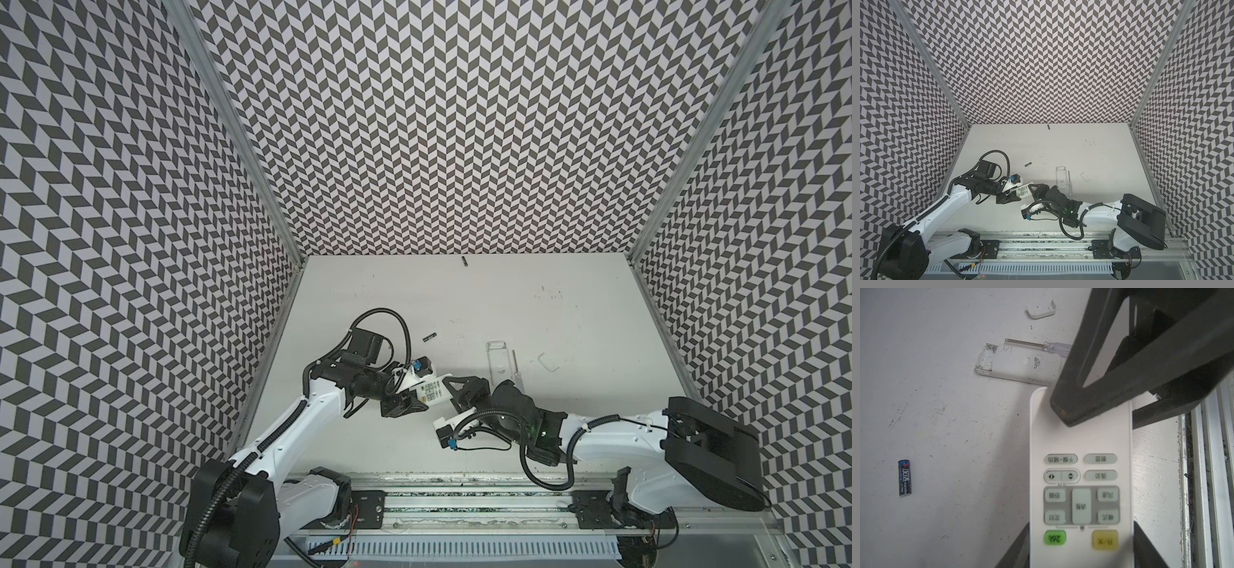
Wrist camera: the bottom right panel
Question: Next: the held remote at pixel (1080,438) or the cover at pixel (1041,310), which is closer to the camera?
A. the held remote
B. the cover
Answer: A

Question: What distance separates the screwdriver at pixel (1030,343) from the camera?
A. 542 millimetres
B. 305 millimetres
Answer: B

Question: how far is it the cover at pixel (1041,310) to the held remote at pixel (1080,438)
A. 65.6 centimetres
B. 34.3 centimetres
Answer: B

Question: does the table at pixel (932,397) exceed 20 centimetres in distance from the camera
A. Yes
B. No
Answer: A

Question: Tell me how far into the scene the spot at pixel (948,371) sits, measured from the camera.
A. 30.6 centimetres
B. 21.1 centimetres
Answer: A

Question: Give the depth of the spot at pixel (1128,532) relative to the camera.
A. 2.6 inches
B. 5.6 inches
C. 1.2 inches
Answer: A

